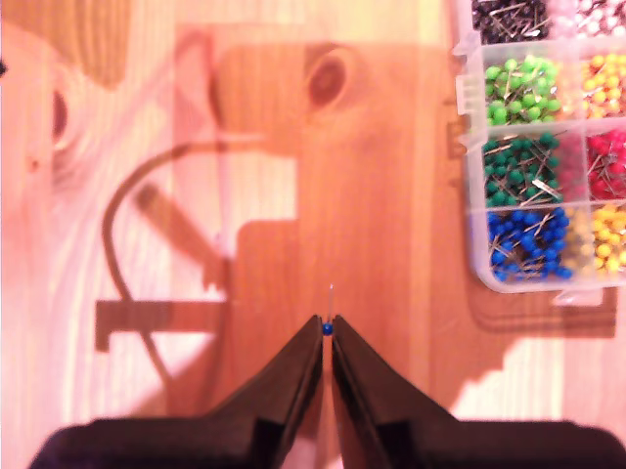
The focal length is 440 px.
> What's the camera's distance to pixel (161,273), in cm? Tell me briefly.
From the lens, pixel (161,273) is about 15.9 cm away.
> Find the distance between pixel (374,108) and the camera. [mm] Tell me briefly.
In camera coordinates, pixel (374,108) has a depth of 156 mm.
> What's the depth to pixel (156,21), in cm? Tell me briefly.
Along the camera's viewing axis, pixel (156,21) is 15.9 cm out.
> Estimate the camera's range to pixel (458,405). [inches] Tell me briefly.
Looking through the camera, pixel (458,405) is about 6.1 in away.
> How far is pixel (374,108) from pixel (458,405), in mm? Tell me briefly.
The direct distance between pixel (374,108) and pixel (458,405) works out to 108 mm.
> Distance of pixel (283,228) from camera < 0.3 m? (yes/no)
Yes
